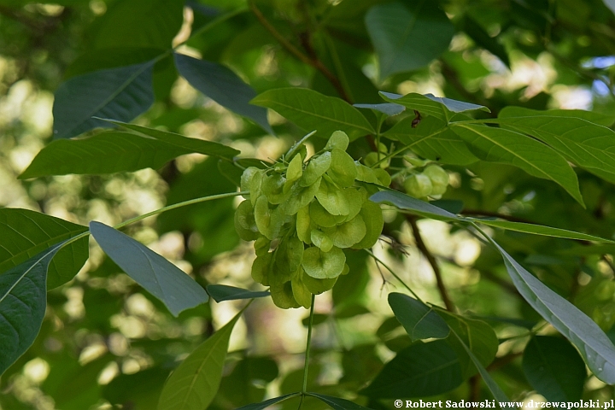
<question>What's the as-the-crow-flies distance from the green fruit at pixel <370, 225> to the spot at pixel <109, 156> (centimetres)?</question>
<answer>15.2 centimetres</answer>
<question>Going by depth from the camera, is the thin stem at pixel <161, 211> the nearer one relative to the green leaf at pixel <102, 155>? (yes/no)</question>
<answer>yes</answer>
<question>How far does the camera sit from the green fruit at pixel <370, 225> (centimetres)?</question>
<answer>39.0 centimetres</answer>
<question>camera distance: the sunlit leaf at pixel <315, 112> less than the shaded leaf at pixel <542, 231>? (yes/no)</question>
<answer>no</answer>
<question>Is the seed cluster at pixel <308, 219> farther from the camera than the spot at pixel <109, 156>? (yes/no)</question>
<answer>no</answer>
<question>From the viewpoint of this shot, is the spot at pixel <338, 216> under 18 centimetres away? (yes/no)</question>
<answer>no</answer>
